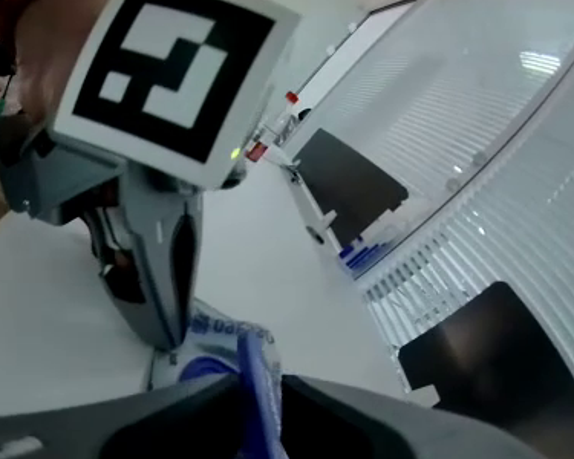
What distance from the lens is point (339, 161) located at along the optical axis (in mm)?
879

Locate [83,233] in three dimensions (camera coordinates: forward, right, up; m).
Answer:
(0.165, -0.184, 0.001)

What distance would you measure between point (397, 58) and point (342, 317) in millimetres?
1242

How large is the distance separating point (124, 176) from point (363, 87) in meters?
1.31

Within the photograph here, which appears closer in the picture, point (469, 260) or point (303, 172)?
point (469, 260)

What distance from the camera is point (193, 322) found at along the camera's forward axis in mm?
163

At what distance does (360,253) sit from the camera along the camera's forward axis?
553 millimetres

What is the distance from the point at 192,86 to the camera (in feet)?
0.26

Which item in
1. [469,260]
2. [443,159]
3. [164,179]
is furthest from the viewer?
[443,159]

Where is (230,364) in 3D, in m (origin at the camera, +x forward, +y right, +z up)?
(0.153, -0.042, -0.103)

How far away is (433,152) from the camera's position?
1.991 feet

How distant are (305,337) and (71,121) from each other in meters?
0.30

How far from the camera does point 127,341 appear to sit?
13.0 centimetres

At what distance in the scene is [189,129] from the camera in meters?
0.09

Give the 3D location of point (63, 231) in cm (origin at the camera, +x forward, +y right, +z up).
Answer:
(15.0, -19.5, 0.4)

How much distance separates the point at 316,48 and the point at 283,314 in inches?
100.54

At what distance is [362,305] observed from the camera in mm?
496

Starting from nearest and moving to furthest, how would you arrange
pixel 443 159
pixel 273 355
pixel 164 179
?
pixel 164 179, pixel 273 355, pixel 443 159

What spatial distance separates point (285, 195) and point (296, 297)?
16.76 inches

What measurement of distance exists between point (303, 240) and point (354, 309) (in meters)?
0.18

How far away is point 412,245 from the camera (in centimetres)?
52.9

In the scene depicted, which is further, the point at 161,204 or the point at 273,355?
the point at 273,355

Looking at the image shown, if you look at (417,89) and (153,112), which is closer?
(153,112)
